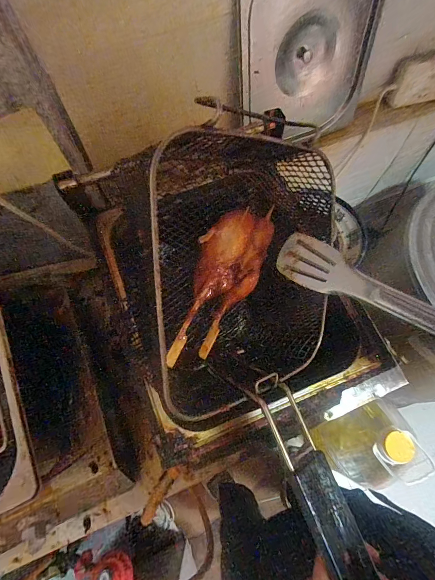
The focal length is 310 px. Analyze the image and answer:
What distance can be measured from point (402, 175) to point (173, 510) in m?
1.432

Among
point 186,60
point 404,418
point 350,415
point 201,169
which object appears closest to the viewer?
point 201,169

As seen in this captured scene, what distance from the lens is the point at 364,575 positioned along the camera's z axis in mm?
232

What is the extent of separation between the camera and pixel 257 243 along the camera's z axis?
12.78 inches

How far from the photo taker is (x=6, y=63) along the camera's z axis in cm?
35.2

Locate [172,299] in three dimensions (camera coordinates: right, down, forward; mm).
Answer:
(-47, 10, 323)

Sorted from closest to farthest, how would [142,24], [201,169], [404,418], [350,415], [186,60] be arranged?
[201,169], [142,24], [186,60], [404,418], [350,415]

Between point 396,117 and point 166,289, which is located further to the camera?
point 396,117

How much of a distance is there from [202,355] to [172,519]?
3.968ft

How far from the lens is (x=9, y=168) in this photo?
0.441 metres

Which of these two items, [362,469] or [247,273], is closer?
[247,273]

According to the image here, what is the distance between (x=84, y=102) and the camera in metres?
0.510

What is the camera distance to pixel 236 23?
1.622 feet

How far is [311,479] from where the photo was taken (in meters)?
0.238

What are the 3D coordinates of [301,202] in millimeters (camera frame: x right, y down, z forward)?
(85, -88, 314)

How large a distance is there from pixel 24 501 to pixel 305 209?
0.398 metres

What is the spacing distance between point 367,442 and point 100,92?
1.356 m

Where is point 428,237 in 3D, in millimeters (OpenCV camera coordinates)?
(500, -125, 736)

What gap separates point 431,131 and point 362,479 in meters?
1.095

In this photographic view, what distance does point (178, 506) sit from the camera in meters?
1.224

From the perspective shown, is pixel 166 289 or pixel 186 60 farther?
pixel 186 60

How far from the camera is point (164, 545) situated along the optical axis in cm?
115.1

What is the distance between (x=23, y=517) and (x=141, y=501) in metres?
0.184
